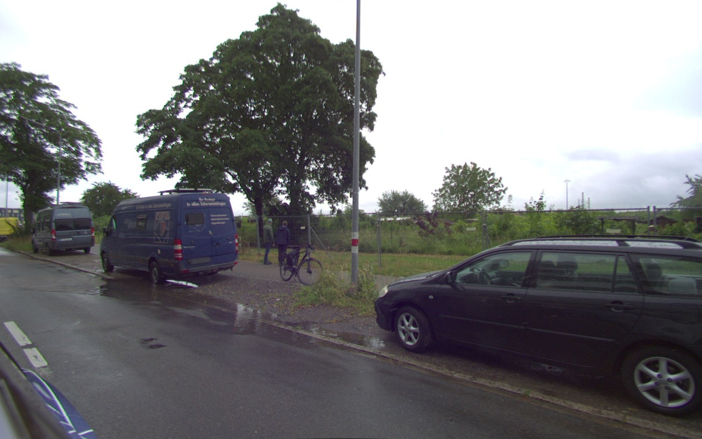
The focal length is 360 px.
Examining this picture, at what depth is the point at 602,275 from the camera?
4.75 metres

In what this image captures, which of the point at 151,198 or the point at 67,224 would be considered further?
the point at 67,224

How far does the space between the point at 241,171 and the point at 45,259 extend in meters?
12.0

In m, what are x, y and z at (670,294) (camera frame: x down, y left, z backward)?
(0.66, -2.88, -3.23)

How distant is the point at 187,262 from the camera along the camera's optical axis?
9990 mm

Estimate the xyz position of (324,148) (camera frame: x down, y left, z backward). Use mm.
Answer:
(-4317, 1351, -23169)

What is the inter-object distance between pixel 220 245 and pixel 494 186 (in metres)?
63.1

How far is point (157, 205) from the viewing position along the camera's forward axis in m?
10.7

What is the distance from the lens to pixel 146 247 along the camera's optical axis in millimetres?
10985

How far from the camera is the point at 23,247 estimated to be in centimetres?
2666

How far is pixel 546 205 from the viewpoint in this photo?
60.5ft

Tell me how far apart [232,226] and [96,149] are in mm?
27408

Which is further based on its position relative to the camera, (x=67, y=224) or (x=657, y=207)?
(x=67, y=224)

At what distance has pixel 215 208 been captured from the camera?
35.0 feet

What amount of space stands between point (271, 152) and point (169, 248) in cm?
1349

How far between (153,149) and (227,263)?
741 inches

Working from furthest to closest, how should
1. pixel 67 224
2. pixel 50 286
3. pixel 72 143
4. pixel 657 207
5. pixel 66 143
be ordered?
pixel 66 143, pixel 72 143, pixel 67 224, pixel 50 286, pixel 657 207

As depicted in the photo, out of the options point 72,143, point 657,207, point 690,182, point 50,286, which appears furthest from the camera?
point 690,182

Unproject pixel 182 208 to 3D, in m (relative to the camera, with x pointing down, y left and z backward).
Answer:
(-0.27, 4.45, -9.95)

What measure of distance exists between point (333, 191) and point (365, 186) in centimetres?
683

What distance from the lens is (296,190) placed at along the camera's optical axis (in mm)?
23157

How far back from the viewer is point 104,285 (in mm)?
10966

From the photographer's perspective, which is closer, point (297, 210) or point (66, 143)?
point (297, 210)
